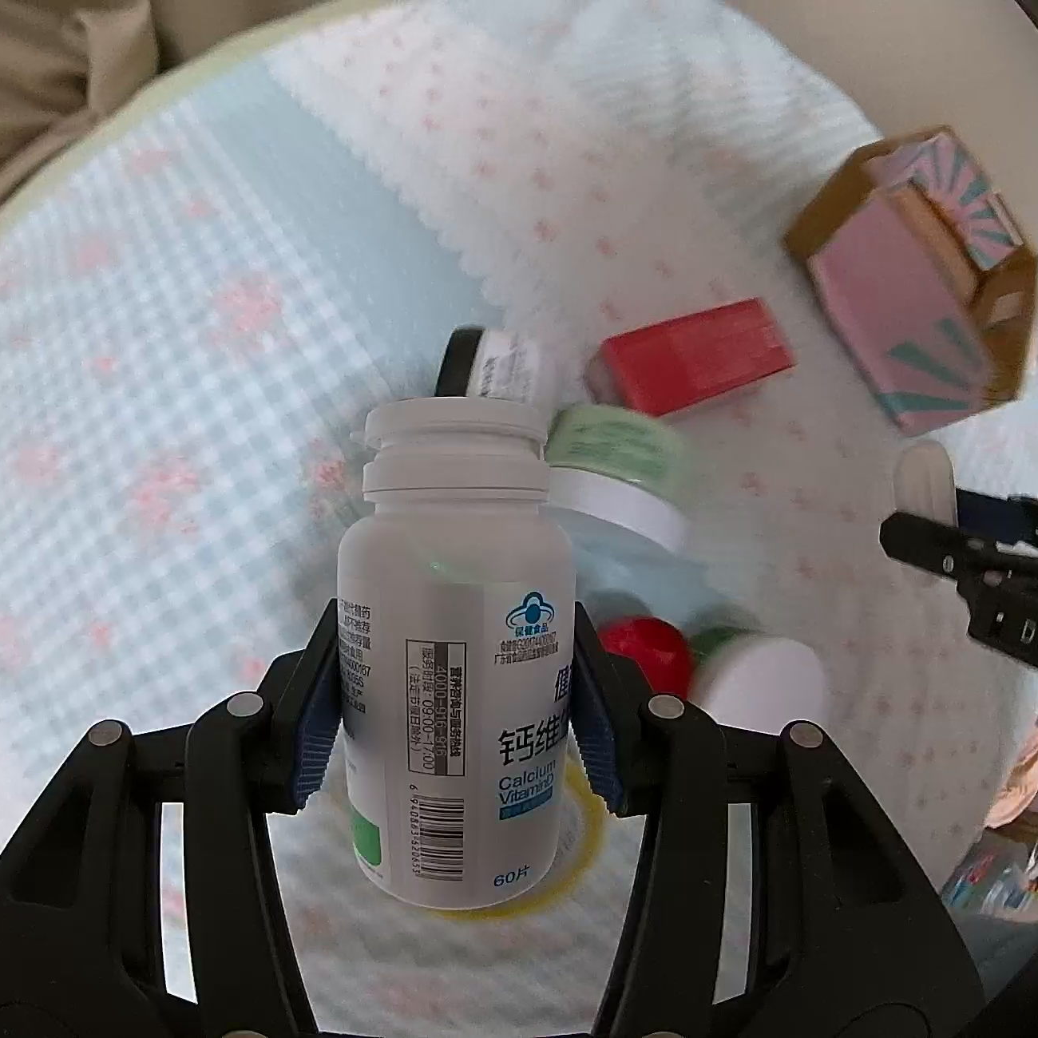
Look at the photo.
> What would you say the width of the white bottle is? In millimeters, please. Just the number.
48
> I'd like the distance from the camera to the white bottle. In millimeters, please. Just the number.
87
